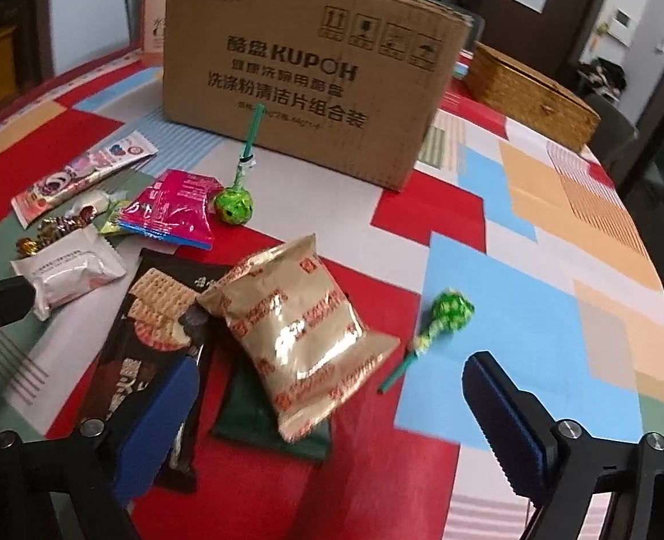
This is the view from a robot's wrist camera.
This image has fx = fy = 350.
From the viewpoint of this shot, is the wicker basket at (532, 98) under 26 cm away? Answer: nope
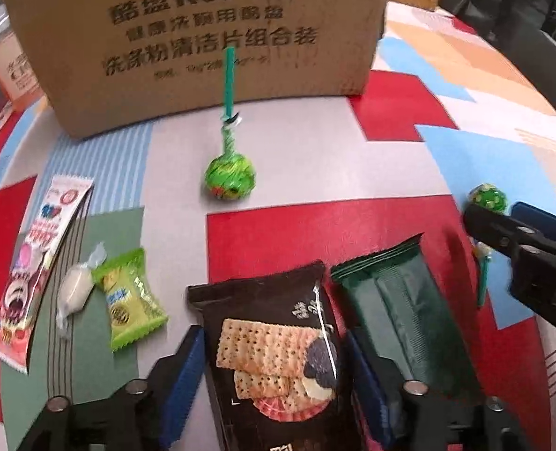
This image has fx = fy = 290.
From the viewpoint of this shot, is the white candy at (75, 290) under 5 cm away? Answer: nope
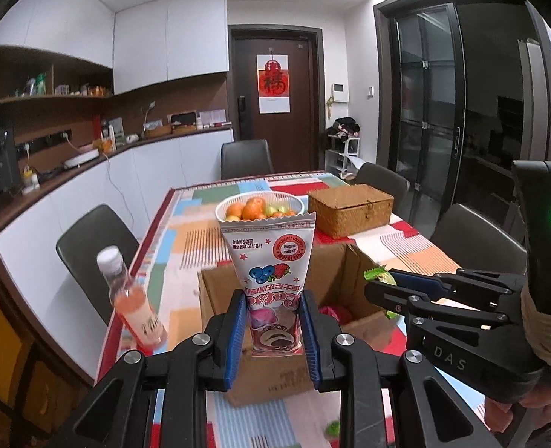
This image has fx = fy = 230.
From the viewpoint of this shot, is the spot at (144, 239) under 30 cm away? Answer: nope
